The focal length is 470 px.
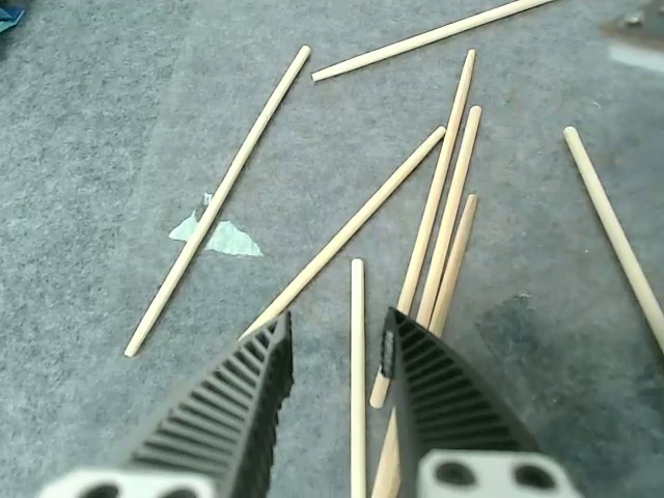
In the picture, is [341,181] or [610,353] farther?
[341,181]

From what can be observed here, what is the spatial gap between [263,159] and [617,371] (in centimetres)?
18.9

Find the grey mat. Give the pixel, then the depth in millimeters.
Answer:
(94, 125), 281 millimeters

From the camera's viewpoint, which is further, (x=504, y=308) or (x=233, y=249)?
(x=233, y=249)

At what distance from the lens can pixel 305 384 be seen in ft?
0.65

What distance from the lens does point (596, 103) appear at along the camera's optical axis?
232 millimetres

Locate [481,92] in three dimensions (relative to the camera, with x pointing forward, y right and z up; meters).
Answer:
(0.246, 0.079, 0.081)

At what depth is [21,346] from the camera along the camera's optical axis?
22.7 centimetres

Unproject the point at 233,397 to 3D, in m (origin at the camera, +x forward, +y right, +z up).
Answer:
(0.095, -0.020, -0.030)

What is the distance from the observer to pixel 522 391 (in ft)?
0.61

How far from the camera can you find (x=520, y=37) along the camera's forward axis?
10.08 inches

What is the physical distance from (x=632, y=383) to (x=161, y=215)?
0.741 ft

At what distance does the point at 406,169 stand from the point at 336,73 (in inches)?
2.99

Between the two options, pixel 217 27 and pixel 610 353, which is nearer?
pixel 610 353

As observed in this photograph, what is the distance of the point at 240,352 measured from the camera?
0.360 ft

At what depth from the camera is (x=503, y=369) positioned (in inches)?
7.46

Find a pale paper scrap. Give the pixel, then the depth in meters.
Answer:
[223, 239], 0.234 meters

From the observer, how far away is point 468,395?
0.10m
